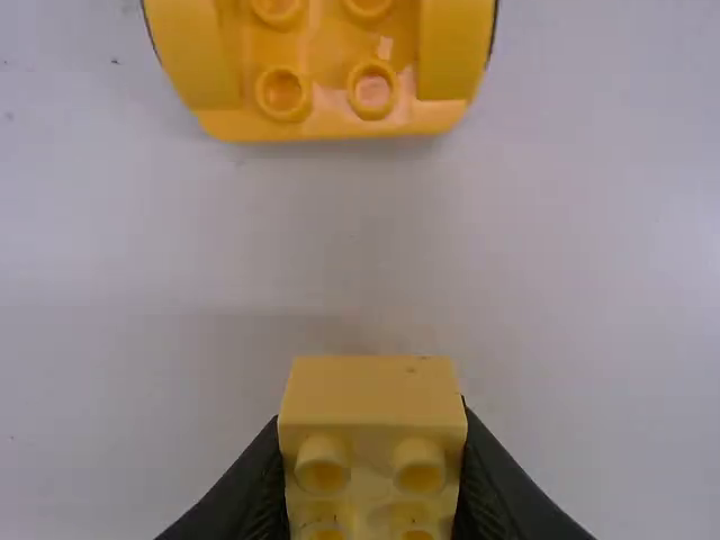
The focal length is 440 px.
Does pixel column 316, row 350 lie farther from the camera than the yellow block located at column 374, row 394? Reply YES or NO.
YES.
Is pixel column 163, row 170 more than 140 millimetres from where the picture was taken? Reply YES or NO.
NO.
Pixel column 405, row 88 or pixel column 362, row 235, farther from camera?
Pixel column 362, row 235.
